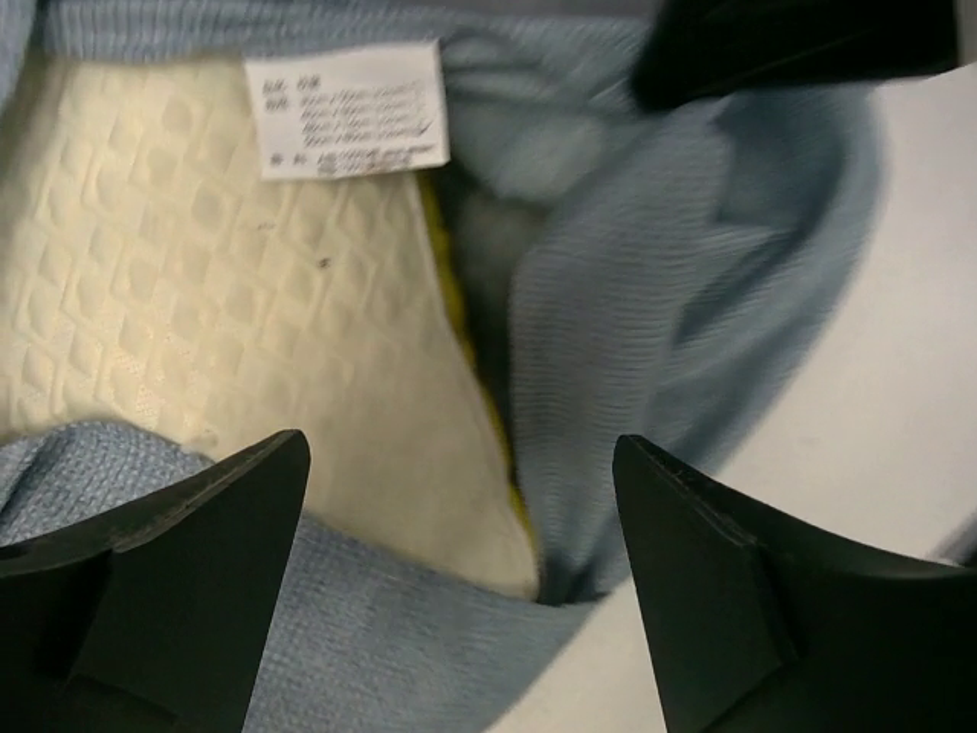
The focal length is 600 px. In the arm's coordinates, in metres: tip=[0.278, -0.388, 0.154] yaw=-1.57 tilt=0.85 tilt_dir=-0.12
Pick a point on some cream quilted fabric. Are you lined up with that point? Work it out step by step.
Cream quilted fabric: pixel (194, 301)
Spot straight below the gripper: (451, 410)
Error right in the image ≈ -0.073 m
Error up in the image ≈ 0.032 m
Image right, in the arm's axes = (cos(yaw), sin(yaw)) = (cos(-1.57), sin(-1.57)) = (0.001, -1.000)
Image up, in the arm's axes = (-sin(yaw), cos(yaw)) = (1.000, 0.001)
Move = error right × image right + error up × image up = -0.073 × (0.001, -1.000) + 0.032 × (1.000, 0.001) = (0.032, 0.073) m
Target = tip + move = (0.278, -0.388) + (0.032, 0.073) = (0.310, -0.315) m
Length of the move = √(0.032² + 0.073²) = 0.080 m
Lined up (within 0.02 m)? 0.080 ≥ 0.02, so no
